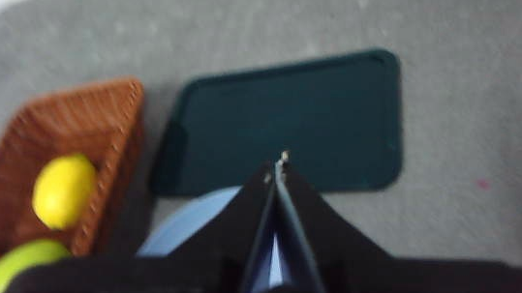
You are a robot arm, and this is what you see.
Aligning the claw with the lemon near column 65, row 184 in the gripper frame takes 0.220 m left and 0.187 m down.
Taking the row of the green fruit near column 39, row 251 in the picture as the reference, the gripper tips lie above it.
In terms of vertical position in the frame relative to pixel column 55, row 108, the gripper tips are further down.
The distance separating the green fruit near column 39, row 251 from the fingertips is 0.358 m.
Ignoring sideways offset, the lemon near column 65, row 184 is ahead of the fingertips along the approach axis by 0.287 m.
